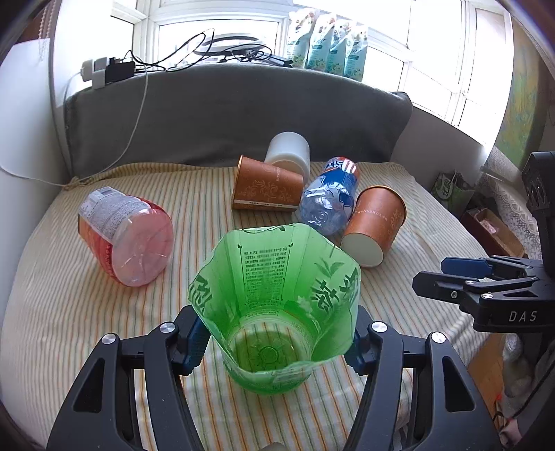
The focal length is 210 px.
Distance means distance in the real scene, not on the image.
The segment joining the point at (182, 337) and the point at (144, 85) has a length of 16.5 inches.
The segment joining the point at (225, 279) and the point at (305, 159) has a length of 9.7 inches.
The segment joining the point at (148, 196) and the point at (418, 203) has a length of 19.1 inches.
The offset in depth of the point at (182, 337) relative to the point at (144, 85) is -7.9 inches.
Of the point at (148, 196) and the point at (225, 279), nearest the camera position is the point at (225, 279).
